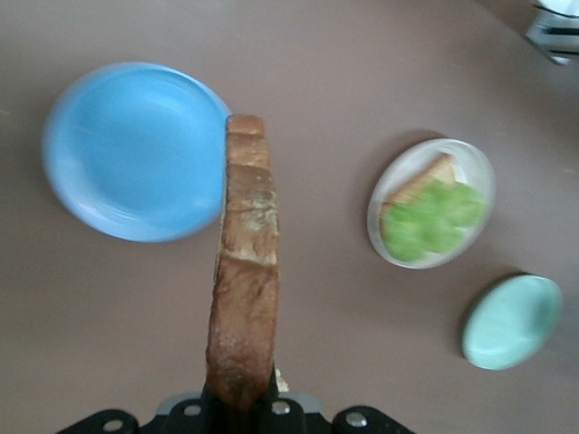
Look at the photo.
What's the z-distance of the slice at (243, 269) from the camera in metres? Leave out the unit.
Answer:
0.131
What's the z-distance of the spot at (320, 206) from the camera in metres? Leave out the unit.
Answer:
0.617
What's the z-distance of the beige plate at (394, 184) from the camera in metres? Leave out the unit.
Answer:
0.634
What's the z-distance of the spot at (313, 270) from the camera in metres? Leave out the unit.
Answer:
0.658
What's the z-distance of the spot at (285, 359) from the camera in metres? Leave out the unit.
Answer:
0.708
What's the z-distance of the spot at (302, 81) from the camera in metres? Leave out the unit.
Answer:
0.536
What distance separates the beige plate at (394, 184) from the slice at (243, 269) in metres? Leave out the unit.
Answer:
0.531
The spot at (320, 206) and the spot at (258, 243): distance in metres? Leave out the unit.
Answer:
0.481
